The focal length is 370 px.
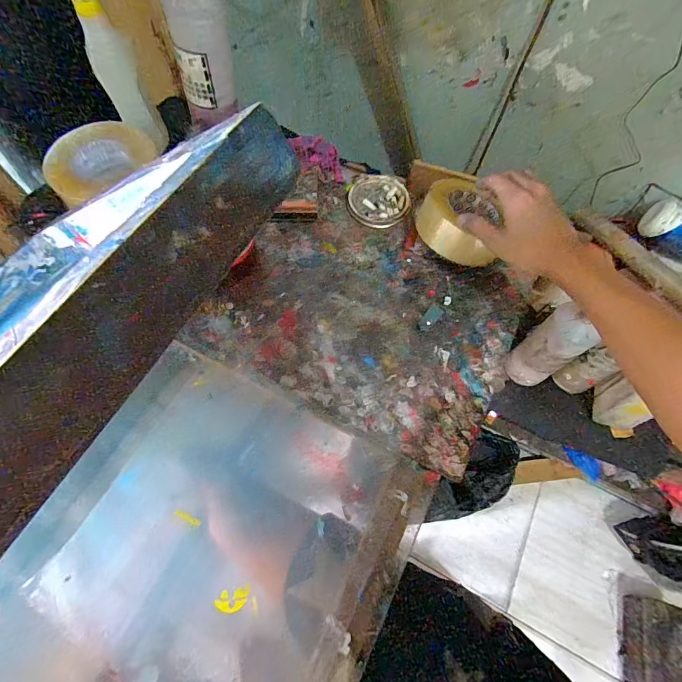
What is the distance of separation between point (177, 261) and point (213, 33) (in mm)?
563

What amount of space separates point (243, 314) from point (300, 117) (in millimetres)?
693

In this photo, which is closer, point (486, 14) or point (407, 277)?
point (407, 277)

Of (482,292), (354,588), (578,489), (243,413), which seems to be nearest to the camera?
(354,588)

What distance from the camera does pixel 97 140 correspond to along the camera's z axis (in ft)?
1.67

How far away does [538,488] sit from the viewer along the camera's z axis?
1.02m

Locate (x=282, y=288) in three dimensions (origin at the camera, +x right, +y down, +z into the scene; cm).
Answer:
(-8.4, -7.6, 53.1)

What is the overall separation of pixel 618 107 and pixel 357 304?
578 mm

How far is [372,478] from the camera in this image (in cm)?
42.6

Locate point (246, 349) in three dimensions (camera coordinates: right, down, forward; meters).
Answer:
(-0.126, 0.011, 0.489)

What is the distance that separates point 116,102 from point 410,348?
22.00 inches

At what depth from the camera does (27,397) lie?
0.361 feet

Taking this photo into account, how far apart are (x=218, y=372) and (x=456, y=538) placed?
0.82 metres

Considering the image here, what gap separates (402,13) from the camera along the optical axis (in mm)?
663

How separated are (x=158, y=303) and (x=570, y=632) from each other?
119.0 centimetres

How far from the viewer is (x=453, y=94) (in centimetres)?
74.9

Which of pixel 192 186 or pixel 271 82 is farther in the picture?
pixel 271 82

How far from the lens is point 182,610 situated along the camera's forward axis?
14.40 inches

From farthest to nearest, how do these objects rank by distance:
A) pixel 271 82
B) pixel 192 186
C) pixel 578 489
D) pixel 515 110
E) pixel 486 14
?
pixel 578 489, pixel 271 82, pixel 515 110, pixel 486 14, pixel 192 186

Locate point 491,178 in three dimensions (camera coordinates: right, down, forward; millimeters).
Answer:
(172, -186, 421)

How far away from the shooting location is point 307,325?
0.51 metres

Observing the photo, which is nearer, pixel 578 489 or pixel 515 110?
pixel 515 110

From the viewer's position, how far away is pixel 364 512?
40.9 centimetres
